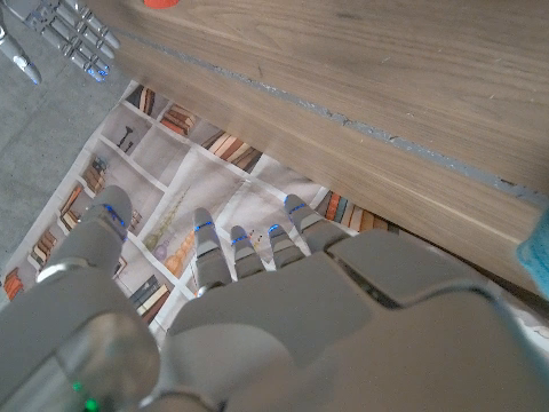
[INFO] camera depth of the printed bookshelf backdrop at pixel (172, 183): 71.9 cm
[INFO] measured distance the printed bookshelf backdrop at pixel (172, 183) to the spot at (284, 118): 42.8 cm
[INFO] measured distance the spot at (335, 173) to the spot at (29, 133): 93.6 cm
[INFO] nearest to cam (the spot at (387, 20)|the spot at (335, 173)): the spot at (387, 20)
